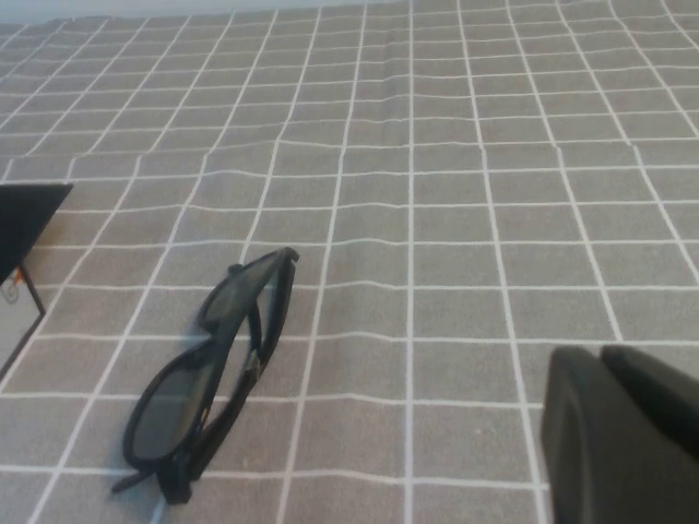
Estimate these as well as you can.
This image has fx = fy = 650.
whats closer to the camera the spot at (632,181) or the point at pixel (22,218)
the point at pixel (22,218)

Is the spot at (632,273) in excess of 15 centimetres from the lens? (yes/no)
yes

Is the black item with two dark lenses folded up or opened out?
Folded up

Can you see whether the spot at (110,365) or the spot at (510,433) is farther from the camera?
the spot at (110,365)

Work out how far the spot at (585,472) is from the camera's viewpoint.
about 7.9 centimetres

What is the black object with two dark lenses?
A pair of sunglasses

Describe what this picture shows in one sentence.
A pair of black sunglasses lies on a grey surface with a white grid pattern, with a dark object partly visible at the left edge and a dark gripper part at the lower right.

